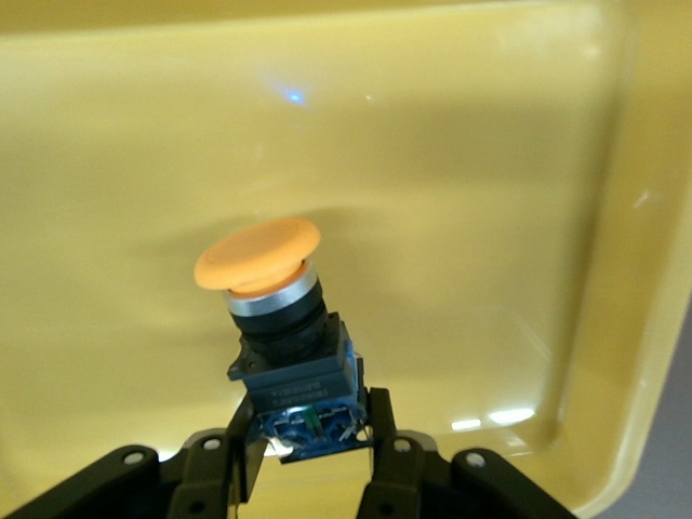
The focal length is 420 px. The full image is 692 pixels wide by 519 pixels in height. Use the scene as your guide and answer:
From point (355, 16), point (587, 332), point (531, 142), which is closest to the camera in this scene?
point (355, 16)

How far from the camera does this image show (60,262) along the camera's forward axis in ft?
0.53

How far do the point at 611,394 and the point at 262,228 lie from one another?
169 mm

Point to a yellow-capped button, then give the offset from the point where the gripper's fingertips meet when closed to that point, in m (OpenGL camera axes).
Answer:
(275,324), offset (-0.011, 0.041, 0.040)

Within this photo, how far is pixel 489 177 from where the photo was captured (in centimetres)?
16.3

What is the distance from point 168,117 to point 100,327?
93mm

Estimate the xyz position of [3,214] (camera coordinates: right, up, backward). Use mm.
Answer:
(-127, 17, -153)

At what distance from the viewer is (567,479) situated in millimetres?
213

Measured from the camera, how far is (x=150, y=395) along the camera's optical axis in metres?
0.19

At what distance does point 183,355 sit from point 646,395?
200 millimetres

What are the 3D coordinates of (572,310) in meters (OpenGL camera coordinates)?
(0.103, -0.023, -0.191)

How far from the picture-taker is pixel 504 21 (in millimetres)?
140

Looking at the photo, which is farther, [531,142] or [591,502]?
[591,502]

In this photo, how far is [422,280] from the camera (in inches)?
7.03

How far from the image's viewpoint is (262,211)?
0.526 ft

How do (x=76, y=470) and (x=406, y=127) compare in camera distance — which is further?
(x=76, y=470)

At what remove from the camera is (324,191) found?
159 millimetres

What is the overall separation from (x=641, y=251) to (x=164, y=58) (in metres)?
0.19
